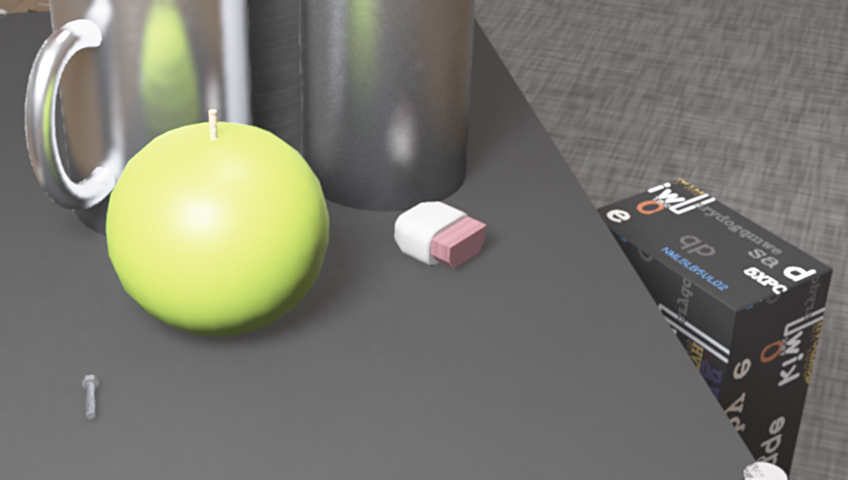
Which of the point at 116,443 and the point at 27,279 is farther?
the point at 27,279

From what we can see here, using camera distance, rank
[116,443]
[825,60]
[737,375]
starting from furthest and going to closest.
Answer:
[825,60]
[737,375]
[116,443]

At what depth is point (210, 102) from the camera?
54.4 centimetres

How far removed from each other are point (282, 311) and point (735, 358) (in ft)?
0.74

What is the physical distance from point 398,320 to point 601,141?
0.60m

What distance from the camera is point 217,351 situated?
1.661 feet

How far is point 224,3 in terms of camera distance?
53.1 cm

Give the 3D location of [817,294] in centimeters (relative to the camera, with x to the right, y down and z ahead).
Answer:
(17.5, 2.4, 64.2)

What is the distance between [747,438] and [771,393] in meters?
0.02

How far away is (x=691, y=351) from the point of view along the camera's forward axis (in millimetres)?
641

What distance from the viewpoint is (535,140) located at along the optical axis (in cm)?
64.9

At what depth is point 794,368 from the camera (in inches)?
25.97

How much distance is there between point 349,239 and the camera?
0.57 metres

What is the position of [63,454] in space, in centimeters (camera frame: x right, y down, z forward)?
(-11.4, 6.8, 45.7)

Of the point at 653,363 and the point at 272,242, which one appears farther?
the point at 653,363

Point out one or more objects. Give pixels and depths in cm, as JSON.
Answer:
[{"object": "plug", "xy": [439, 234], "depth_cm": 55.1}, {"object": "bolt", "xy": [90, 394], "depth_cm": 47.8}]

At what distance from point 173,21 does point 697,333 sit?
26.8 cm

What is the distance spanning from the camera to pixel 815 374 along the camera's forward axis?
857mm
